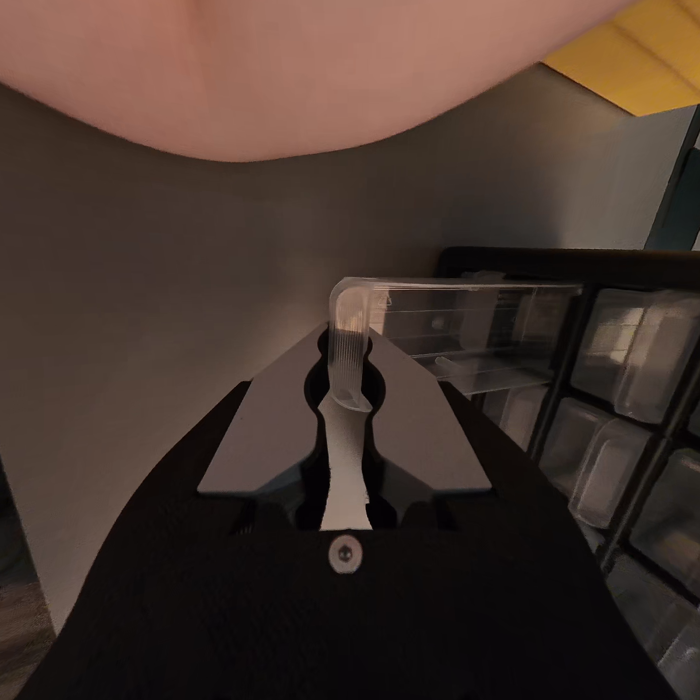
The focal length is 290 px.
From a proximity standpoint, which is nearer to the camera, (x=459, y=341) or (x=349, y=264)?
(x=459, y=341)

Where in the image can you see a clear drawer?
(454, 333)

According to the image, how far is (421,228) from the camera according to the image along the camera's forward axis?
22.2cm

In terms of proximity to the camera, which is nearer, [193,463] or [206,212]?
[193,463]

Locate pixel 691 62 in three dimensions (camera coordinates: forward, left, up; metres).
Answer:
(0.193, -0.224, 0.189)

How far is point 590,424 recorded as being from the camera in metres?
0.150

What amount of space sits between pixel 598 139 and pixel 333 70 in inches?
11.94

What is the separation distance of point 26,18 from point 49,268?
4.04 inches

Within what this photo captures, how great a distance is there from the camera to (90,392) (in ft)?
0.557

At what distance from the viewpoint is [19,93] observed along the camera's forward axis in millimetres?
125

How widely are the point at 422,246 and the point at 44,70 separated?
0.667 ft

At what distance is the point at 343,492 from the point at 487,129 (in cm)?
32.1

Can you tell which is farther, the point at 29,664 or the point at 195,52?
the point at 29,664

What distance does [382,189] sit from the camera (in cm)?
20.1

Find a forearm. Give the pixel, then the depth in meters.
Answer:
(265, 76), 0.097 meters

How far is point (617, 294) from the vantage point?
13.9cm

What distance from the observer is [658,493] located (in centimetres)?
12.8

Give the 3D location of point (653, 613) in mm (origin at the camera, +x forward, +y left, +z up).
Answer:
(129, -133, -116)

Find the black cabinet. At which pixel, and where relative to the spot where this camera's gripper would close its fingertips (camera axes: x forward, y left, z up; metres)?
(625, 416), offset (-0.016, -0.130, -0.044)

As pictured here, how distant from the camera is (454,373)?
0.165 metres
